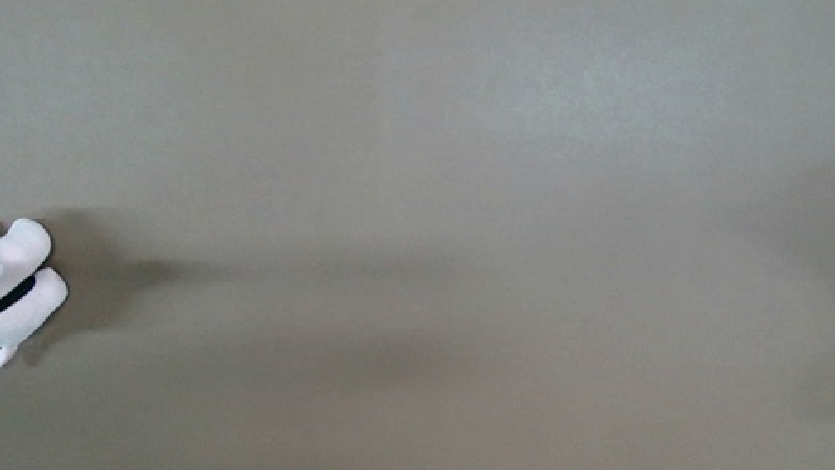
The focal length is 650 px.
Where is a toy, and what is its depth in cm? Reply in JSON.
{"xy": [5, 296], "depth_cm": 57.1}
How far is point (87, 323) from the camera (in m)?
0.64
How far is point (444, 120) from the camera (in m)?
0.61
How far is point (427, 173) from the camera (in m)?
0.62
